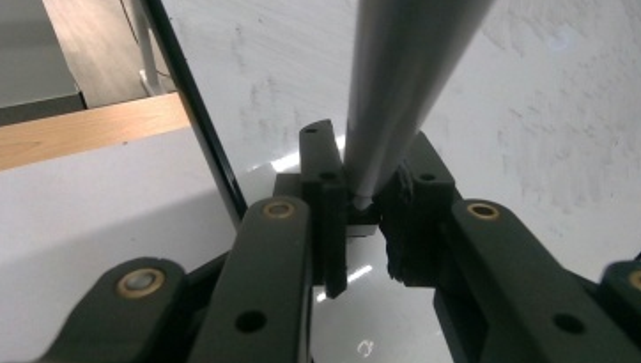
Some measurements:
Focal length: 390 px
### Pixel 599,270 is how far from the camera?
about 18.1 centimetres

### Give the depth of the grey pen at 418,59 relative to the camera.
about 5.0 centimetres

### Of the two, pixel 374,140 and pixel 135,160, which is closest to the camera?
pixel 374,140

### What distance separates pixel 477,227 from the camera?
about 7.3 centimetres

### What distance is pixel 496,294 from the camera at?
about 5.9 centimetres

### Please compare pixel 115,170 and pixel 96,89 and say which is nearer to the camera.
pixel 115,170

